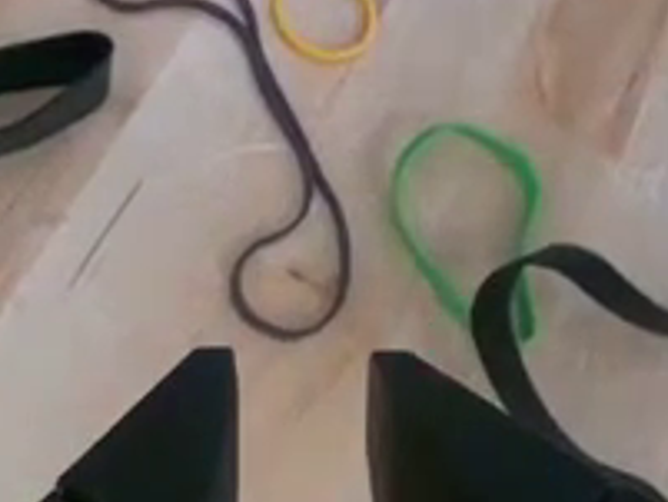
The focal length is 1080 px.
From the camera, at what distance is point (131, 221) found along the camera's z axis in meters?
0.274

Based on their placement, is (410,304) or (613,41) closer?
(410,304)

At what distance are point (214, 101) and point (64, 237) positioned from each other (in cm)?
6.0

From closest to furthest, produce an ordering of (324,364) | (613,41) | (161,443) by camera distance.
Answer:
(161,443) → (324,364) → (613,41)

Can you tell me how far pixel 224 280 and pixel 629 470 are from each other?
0.121 meters

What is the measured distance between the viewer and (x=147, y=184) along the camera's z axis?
279 millimetres

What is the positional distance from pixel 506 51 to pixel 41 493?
0.198 metres

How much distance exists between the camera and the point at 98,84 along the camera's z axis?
0.272m

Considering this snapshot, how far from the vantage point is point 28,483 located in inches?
9.42

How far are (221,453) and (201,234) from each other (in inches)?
7.88

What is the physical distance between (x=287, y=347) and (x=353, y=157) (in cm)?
6.2

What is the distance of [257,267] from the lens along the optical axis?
0.926 feet

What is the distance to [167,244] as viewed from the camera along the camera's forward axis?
27.5cm

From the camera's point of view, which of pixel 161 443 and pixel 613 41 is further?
pixel 613 41

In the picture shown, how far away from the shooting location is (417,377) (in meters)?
0.100

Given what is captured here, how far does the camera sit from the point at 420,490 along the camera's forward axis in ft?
0.293

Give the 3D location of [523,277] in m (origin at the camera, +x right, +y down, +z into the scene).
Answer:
(0.052, 0.007, 0.308)

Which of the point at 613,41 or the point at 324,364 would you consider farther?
the point at 613,41

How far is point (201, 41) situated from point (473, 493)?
9.51 inches

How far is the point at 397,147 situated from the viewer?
0.315m

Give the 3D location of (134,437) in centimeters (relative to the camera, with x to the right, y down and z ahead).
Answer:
(-1.6, 1.4, 8.3)

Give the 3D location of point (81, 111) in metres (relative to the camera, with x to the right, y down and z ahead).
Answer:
(-0.066, -0.036, 0.276)

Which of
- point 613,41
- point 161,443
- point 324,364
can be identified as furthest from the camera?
point 613,41
